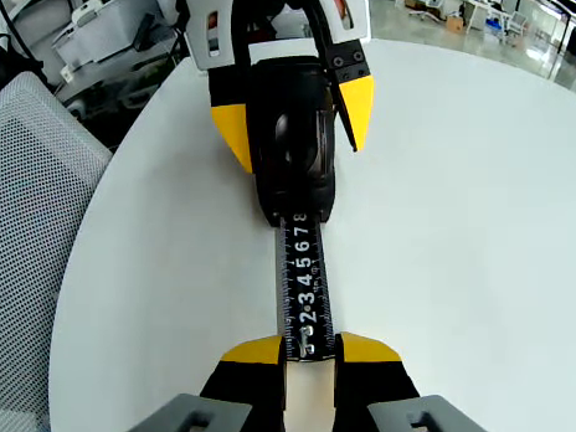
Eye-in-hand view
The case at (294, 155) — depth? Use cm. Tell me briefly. 13.6 centimetres.
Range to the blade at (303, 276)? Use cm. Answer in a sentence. Its depth is about 12.9 centimetres.
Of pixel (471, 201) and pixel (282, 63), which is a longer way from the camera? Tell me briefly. Probably pixel (471, 201).
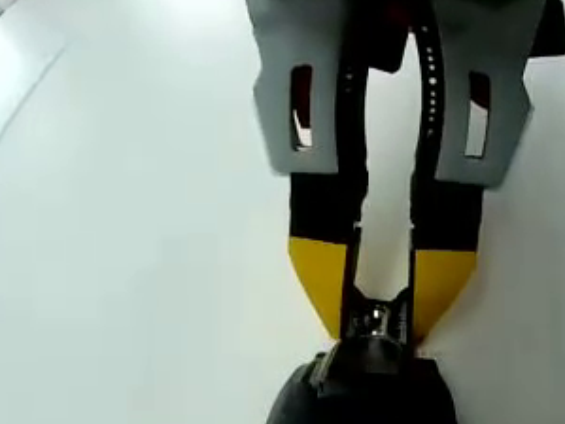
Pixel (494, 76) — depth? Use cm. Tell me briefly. 9.4 centimetres.
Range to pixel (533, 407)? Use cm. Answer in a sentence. Its depth is about 12.5 centimetres.
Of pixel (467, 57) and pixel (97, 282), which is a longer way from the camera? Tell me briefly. Probably pixel (97, 282).
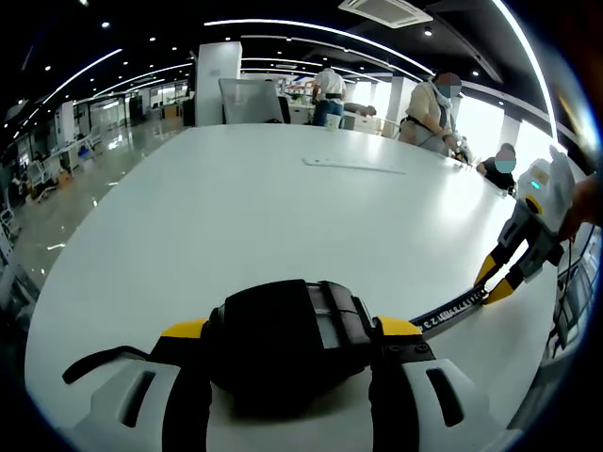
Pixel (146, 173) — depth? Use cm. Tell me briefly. 36.0 centimetres.
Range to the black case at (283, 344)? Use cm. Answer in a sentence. Its depth is about 6.4 centimetres.
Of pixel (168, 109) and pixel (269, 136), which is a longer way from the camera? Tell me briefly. Probably pixel (168, 109).
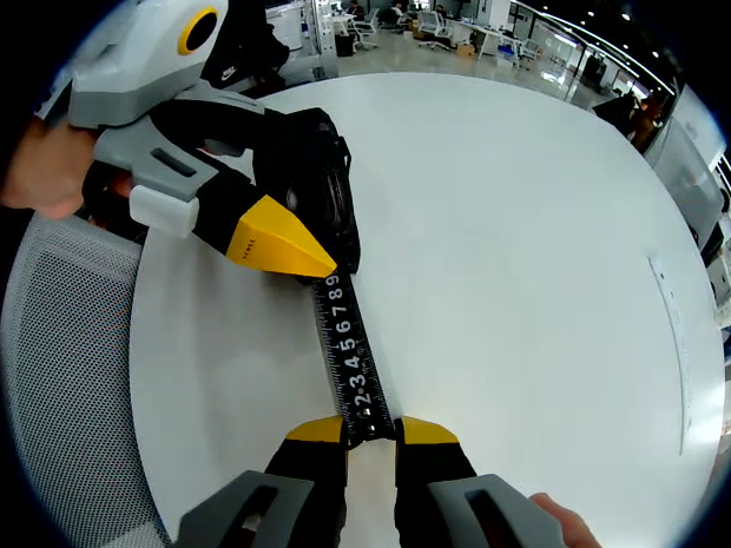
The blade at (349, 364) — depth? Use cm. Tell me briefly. 10.9 centimetres.
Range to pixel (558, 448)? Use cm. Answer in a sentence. Its depth is about 9.6 centimetres.
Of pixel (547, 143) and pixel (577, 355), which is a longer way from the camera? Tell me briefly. Probably pixel (547, 143).
